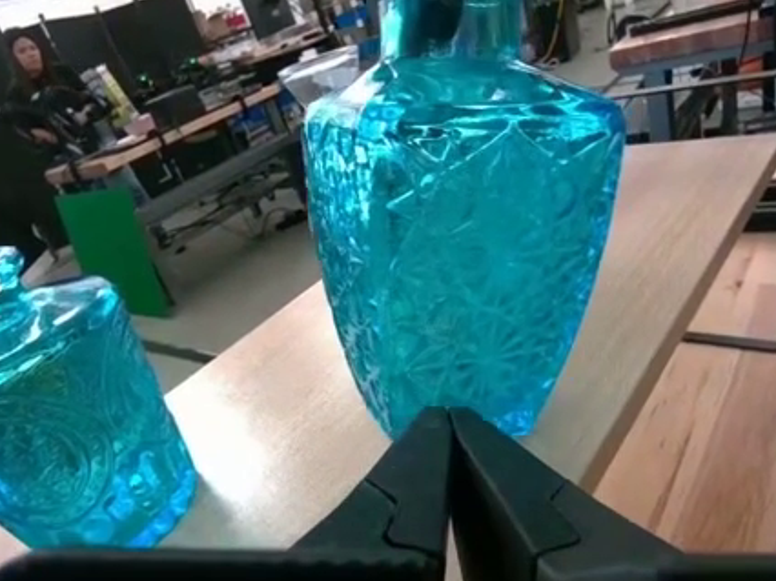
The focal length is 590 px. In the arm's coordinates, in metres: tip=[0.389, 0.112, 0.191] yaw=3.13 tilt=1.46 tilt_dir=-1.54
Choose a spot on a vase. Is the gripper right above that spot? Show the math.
Vase: pixel (20, 401)
Spot straight below the gripper: below the picture
Gap right in the picture: about -0.110 m
Gap up in the picture: about 0.039 m
Picture right, in the arm's axes = (cos(yaw), sin(yaw)) = (cos(3.13), sin(3.13)) = (-1.000, 0.012)
Picture up, in the arm's axes = (-sin(yaw), cos(yaw)) = (-0.012, -1.000)
Move = gap right * picture right + gap up * picture up = -0.110 * (-1.000, 0.012) + 0.039 * (-0.012, -1.000) = (0.110, -0.040) m
Goal = tip + move = (0.389, 0.112) + (0.110, -0.040) = (0.499, 0.072) m
Distance to move = sqrt(0.110^2 + (-0.040)^2) = 0.117 m
Lined up (within 0.02 m)? 0.117 >= 0.02, so no
